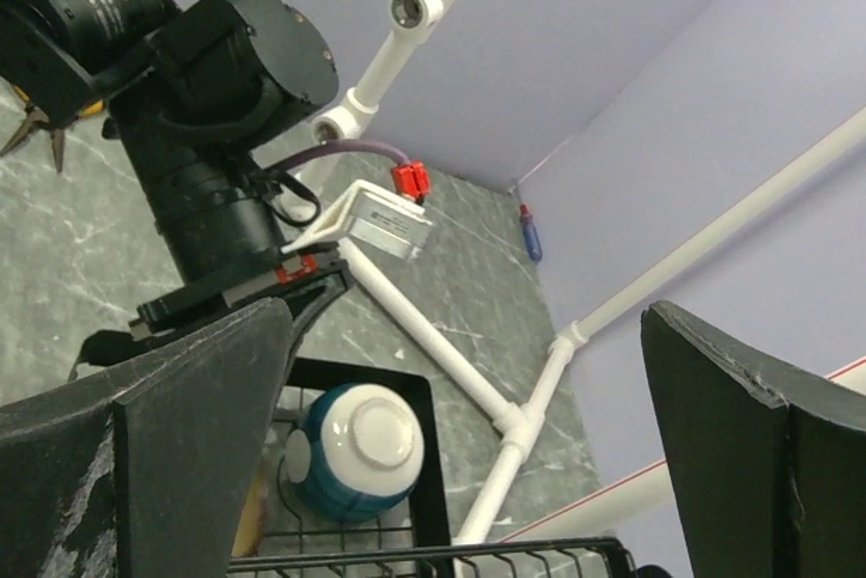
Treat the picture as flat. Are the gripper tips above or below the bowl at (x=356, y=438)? Above.
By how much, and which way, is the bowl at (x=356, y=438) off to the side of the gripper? Left: 9.9 cm.
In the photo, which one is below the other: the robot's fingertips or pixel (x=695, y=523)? Pixel (x=695, y=523).
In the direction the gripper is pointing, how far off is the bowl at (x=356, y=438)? ~10.6 cm.
